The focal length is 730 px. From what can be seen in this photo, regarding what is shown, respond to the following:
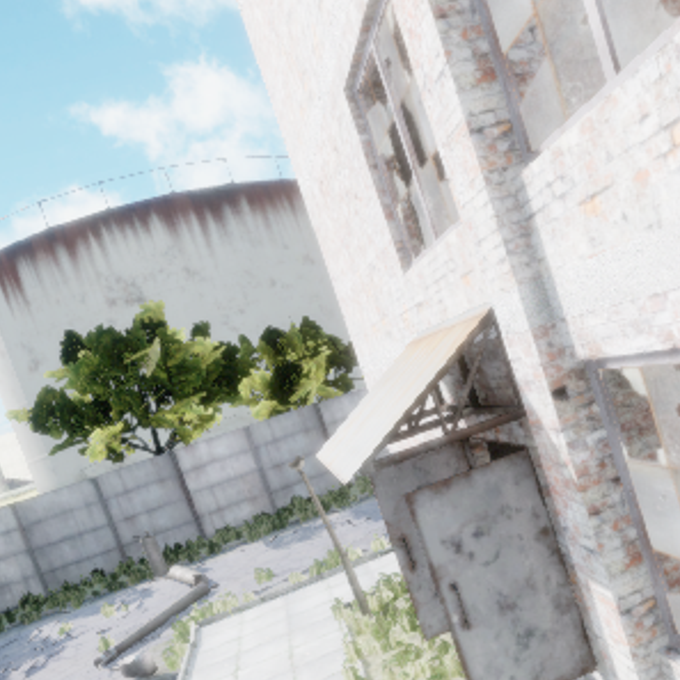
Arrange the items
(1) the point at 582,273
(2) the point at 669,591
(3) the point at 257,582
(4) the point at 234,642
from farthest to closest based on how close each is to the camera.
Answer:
(3) the point at 257,582 → (4) the point at 234,642 → (2) the point at 669,591 → (1) the point at 582,273

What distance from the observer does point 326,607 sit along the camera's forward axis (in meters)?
15.1

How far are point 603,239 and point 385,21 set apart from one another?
164 inches

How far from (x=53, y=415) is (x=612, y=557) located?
29.5m

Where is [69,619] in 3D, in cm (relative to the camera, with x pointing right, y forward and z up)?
(-804, 2337, -866)

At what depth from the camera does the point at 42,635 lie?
2225 centimetres

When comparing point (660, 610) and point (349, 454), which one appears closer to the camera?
point (660, 610)

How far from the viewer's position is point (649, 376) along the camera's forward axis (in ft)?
18.4

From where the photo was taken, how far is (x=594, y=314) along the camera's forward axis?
4346 mm

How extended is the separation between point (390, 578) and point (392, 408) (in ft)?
31.1

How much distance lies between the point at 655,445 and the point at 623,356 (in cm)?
101

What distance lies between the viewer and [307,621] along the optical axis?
14626 millimetres

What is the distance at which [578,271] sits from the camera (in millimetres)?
4396

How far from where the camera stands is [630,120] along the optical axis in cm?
344

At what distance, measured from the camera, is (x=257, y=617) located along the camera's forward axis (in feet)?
53.3

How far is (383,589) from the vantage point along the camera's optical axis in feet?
45.5

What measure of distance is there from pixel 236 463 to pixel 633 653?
2608 centimetres

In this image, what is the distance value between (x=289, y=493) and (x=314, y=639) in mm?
16785

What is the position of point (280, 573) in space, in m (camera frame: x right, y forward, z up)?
(-1.48, 19.41, -6.26)

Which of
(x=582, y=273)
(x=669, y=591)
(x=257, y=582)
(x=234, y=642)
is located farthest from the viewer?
(x=257, y=582)

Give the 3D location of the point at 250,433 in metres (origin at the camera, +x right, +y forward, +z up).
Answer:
(-3.36, 30.18, -3.91)

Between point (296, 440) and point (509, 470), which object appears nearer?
point (509, 470)

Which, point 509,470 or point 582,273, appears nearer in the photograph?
point 582,273
